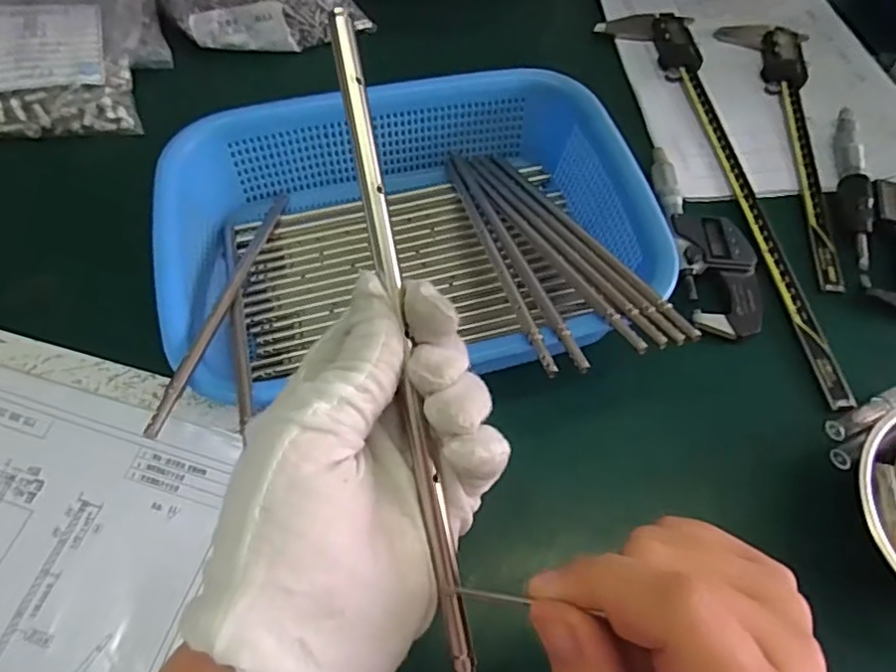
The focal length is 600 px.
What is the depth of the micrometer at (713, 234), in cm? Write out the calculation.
Opposite edges: (661, 148), (715, 335)
True span ≈ 13.9 cm
Span in the image = √((715 − 661)² + (335 − 148)²) = 195 px
Distance from the camera = focal length × true span ÷ span in the image = 600 × 13.9 ÷ 195 = 42.8 cm
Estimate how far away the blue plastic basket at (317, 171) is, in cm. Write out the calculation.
Opposite edges: (153, 271), (659, 205)
True span ≈ 31.9 cm
Span in the image = √((659 − 153)² + (271 − 205)²) = 510 px
Distance from the camera = focal length × true span ÷ span in the image = 600 × 31.9 ÷ 510 = 37.5 cm
